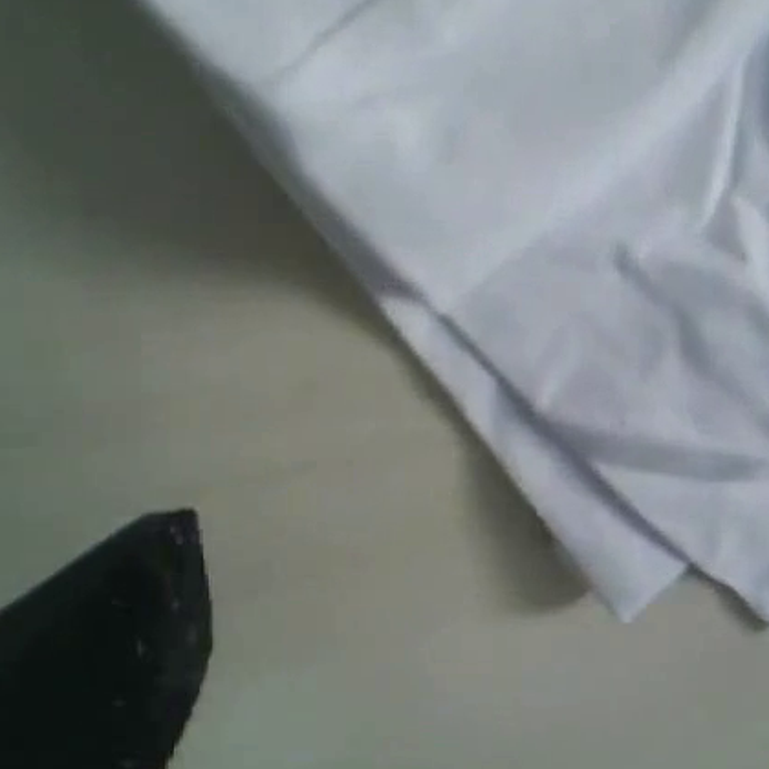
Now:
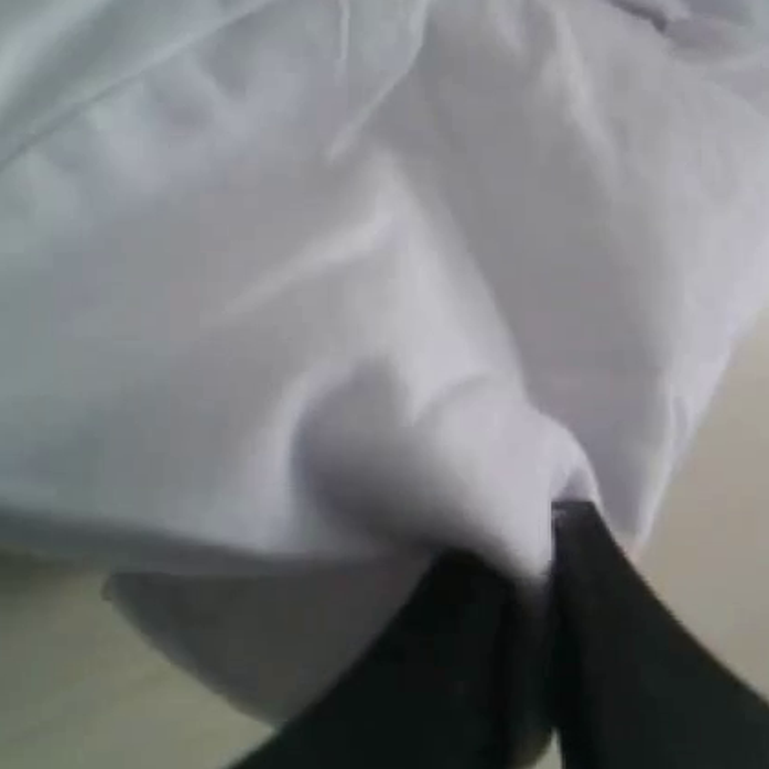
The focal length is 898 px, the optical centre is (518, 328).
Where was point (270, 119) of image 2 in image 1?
out of view
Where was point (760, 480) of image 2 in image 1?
out of view
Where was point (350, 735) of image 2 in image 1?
on the gripper
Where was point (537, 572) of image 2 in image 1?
moved
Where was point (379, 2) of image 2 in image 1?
out of view
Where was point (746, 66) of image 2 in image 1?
out of view
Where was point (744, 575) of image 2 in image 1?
out of view
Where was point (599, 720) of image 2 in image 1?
on the gripper
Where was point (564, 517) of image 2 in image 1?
on the gripper
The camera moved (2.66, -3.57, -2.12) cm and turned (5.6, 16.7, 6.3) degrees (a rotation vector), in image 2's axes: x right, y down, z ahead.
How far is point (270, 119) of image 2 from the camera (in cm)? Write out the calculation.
Match in image 1: out of view, so can't triangulate
Estimated depth ≈ 17.1 cm
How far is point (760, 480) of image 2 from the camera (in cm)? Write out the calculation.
Match in image 1: out of view, so can't triangulate
Estimated depth ≈ 37.4 cm
